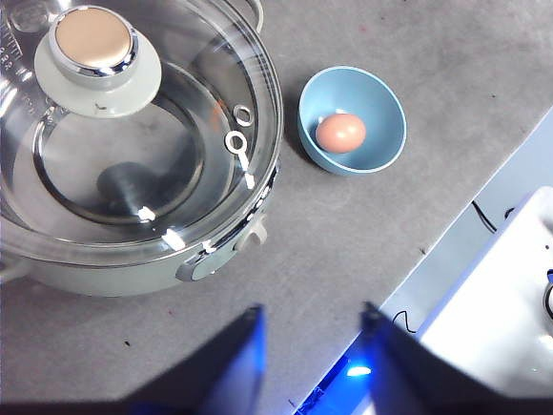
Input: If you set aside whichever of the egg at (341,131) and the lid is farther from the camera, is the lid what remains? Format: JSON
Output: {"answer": "yes"}
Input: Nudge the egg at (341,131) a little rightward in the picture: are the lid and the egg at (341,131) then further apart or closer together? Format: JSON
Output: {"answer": "further apart"}
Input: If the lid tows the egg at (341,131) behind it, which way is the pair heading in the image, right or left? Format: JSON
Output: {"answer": "left"}
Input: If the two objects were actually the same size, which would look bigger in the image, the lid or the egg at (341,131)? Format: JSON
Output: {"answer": "the lid"}
